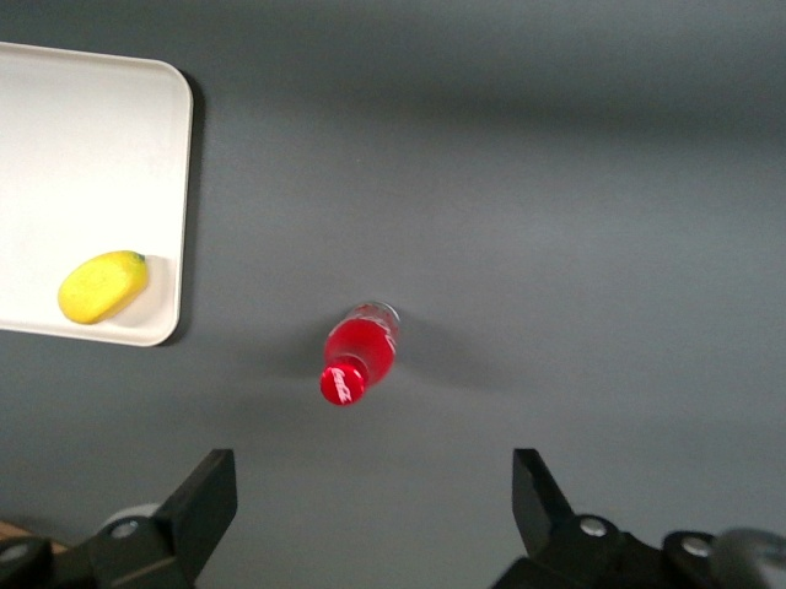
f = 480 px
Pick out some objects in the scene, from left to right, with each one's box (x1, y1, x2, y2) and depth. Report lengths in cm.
1. white tray: [0, 43, 193, 346]; 44.3 cm
2. yellow mango: [58, 250, 149, 324]; 41.3 cm
3. red bottle: [321, 302, 399, 405]; 30.4 cm

